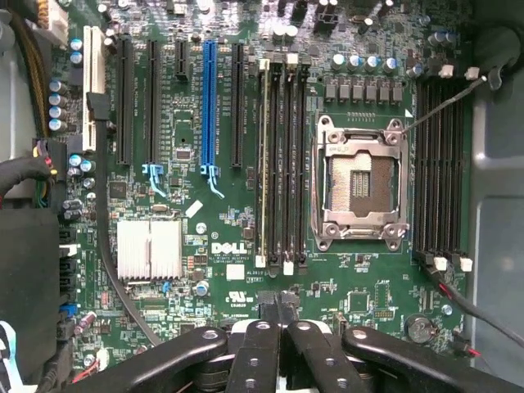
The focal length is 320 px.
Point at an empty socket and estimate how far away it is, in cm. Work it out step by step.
Position in the image: (361, 182)
Endpoints: (359, 128), (359, 237)
Apparent size = 237 - 128 = 109 px
Physical size ≈ 8.2 cm
Distance = focal length × physical size / apparent size = 320 × 8.2 / 109 = 24.1 cm
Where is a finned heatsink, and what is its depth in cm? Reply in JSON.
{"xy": [149, 248], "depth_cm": 23.1}
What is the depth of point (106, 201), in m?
0.230
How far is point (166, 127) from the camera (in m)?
0.237
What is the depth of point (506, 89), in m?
0.226
